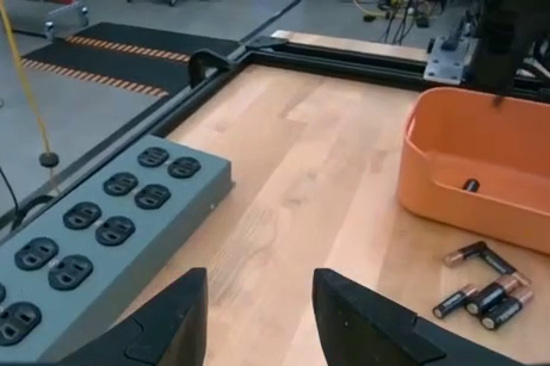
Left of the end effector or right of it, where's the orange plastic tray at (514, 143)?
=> My answer: right.
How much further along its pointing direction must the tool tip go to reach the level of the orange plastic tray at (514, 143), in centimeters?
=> 31.0 cm along the approach axis.
